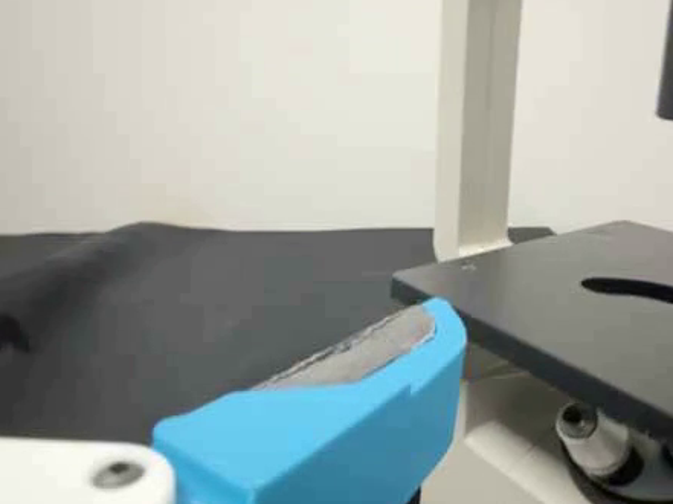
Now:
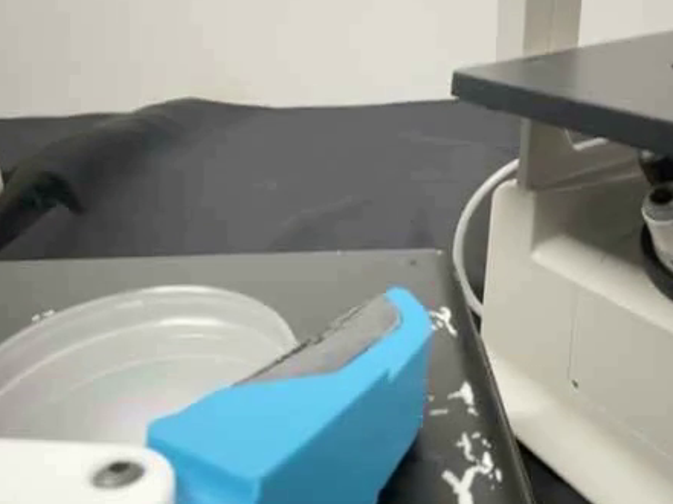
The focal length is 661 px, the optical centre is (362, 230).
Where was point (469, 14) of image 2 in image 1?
[421, 155]
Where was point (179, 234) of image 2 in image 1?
[128, 377]
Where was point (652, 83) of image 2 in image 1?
[562, 308]
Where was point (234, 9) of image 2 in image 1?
[199, 141]
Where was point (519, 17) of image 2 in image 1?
[454, 216]
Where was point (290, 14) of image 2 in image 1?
[253, 148]
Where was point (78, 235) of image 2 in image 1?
[24, 378]
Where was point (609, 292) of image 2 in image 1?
[535, 488]
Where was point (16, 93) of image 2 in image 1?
out of view
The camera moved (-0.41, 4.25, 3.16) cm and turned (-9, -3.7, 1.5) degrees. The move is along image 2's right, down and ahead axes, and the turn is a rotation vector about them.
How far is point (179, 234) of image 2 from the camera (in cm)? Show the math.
Match in image 1: (128, 377)
Lens distortion: small
Corrected for the turn = (128, 377) rotated by (9, 3.7, -1.5) degrees = (182, 274)
Parallax in y = 274 - 234 = 40 px
Pixels from centre = 274 - 230 = 44 px
Depth = (focal length × move down - pixels from centre × move ahead) / parallax = (661 × 4.25 - 44 × 3.16) / 40 = (2809.25 - 139.04) / 40 = 2670.21 / 40 = 66.8 cm
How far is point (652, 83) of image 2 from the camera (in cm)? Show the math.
Match in image 1: (562, 308)
Lens distortion: small
Corrected for the turn = (562, 308) rotated by (9, 3.7, -1.5) degrees = (609, 198)
Parallax in y = 198 - 83 = 115 px
Pixels from centre = 198 - 230 = -32 px
Depth = (focal length × move down - pixels from centre × move ahead) / parallax = (661 × 4.25 - (-32) × 3.16) / 115 = (2809.25 - (-101.12)) / 115 = 2910.37 / 115 = 25.3 cm
